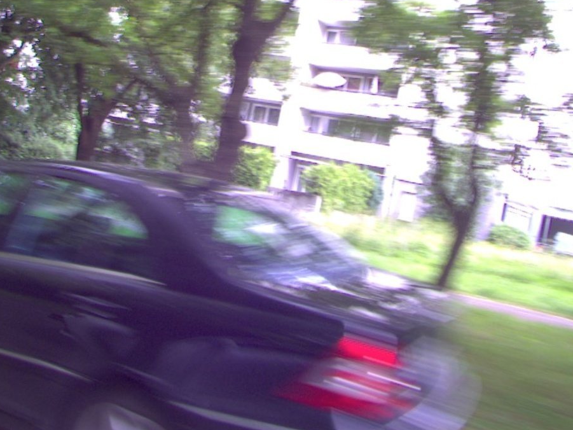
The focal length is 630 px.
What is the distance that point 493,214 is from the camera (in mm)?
32520

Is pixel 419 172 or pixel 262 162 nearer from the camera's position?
pixel 262 162

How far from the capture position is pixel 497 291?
466 inches

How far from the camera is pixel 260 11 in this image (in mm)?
5701

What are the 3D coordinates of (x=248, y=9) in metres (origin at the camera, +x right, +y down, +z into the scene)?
(-0.33, -1.70, 5.29)

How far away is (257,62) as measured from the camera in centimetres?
558

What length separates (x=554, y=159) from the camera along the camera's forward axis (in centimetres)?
658

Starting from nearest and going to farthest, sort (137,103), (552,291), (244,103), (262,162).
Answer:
(244,103)
(552,291)
(137,103)
(262,162)

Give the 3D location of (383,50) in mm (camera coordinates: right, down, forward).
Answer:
(1259, -2053, 8009)

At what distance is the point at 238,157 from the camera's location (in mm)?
5621

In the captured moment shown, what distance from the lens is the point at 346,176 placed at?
1174 inches

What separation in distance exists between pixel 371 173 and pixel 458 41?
2415 centimetres

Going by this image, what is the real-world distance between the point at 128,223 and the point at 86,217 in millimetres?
2042

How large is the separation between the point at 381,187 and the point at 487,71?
2642 centimetres

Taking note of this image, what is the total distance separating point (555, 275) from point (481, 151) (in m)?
7.95

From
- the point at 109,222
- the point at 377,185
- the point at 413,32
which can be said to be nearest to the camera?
the point at 109,222

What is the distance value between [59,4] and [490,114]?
5.47 m

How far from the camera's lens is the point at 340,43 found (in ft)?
126

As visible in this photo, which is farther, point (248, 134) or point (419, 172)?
point (419, 172)

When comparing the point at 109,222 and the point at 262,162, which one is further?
the point at 262,162

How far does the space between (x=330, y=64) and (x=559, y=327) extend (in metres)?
29.5

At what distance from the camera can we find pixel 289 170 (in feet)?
126

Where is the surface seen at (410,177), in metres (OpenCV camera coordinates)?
(6.87, -2.01, 34.78)
